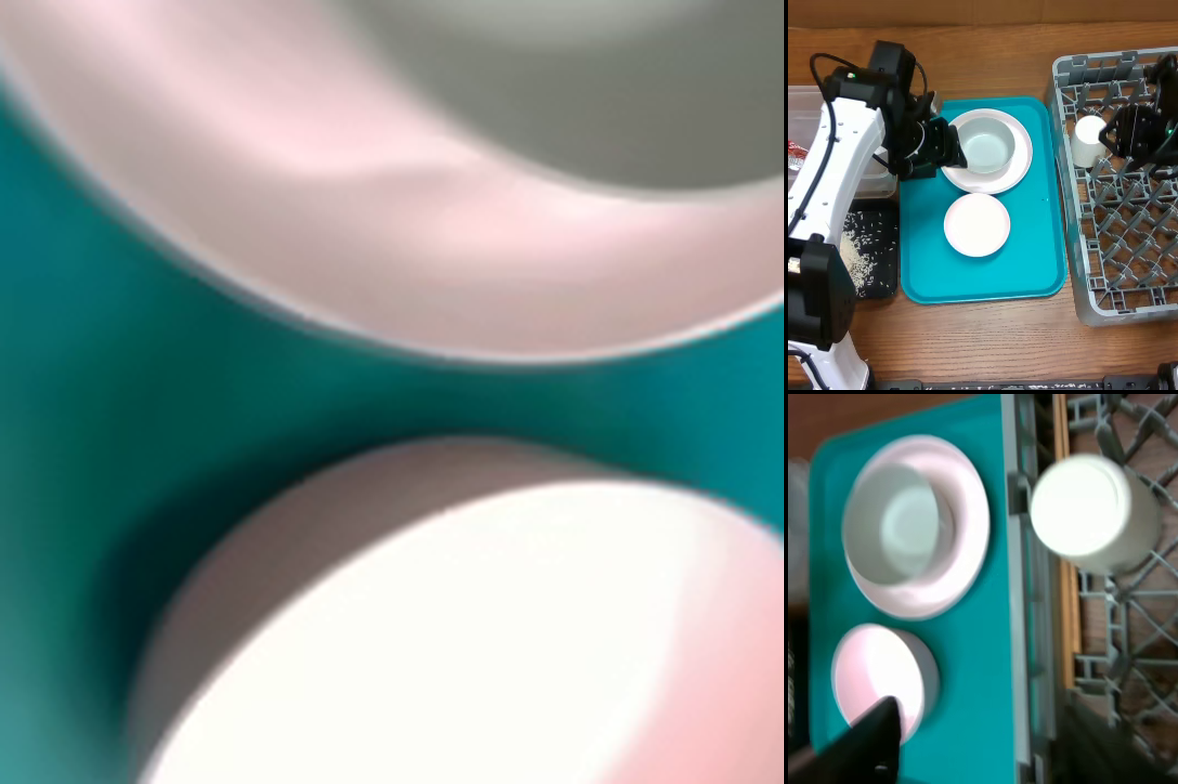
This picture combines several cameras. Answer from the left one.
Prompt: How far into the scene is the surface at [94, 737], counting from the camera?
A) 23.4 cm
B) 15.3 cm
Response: A) 23.4 cm

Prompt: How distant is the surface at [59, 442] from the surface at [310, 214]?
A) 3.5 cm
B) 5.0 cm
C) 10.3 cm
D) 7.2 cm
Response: B) 5.0 cm

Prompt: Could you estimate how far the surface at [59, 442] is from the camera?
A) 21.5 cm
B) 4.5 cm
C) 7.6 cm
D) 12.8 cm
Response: A) 21.5 cm

